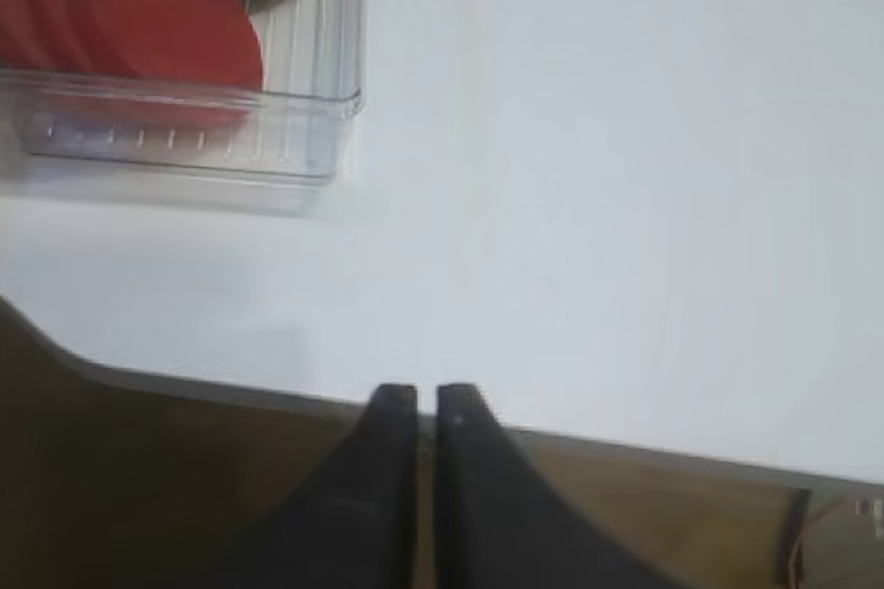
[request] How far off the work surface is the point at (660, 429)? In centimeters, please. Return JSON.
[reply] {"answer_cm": 0.0}
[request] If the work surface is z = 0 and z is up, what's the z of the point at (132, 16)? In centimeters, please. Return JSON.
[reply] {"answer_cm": 5.1}
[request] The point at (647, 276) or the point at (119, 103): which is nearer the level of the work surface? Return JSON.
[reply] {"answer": "point at (647, 276)"}
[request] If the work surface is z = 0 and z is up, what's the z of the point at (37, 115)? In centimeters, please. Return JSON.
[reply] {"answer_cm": 2.4}
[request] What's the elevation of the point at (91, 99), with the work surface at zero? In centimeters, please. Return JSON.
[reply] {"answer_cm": 3.8}
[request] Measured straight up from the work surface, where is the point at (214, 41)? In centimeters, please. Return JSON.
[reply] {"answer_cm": 3.3}
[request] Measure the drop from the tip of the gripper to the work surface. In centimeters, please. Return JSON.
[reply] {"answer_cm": 14.5}
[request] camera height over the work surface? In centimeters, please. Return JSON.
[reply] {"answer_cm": 26.1}
